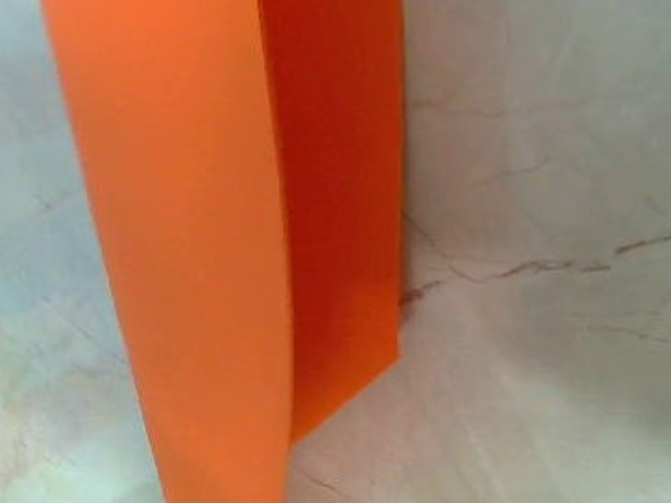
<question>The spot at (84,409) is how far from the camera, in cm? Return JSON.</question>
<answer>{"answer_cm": 24.1}</answer>
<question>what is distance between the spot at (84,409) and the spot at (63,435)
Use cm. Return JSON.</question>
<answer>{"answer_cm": 3.3}</answer>
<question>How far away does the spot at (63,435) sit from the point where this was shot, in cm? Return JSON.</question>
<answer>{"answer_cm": 26.5}</answer>
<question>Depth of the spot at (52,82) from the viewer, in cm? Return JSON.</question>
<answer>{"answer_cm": 17.5}</answer>
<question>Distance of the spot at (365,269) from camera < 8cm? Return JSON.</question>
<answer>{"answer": false}</answer>
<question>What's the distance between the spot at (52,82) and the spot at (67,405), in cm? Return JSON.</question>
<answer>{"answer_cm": 12.4}</answer>
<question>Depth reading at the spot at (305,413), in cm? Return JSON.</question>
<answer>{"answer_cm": 12.6}</answer>
